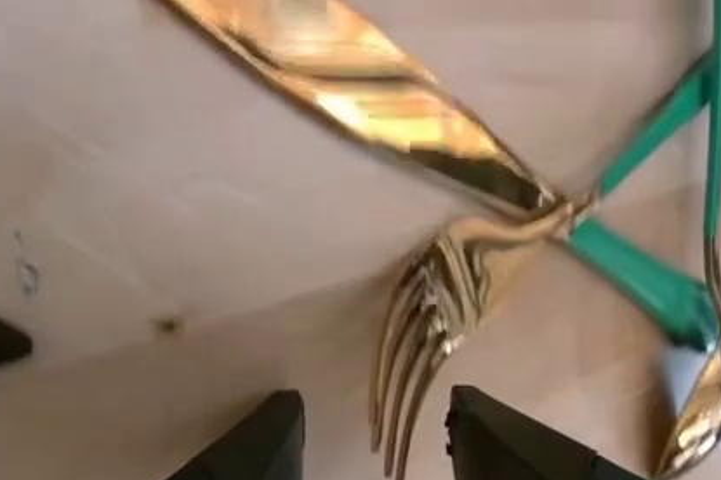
**Move the end effector until it points at the teal handle at (662,287) — how far in each direction, sideways and vertical, in mm?**
92 right / 7 up

**Advance the TCP 100 millimetres along its approach direction: would it remain short of the teal handle at (662,287)?**
No

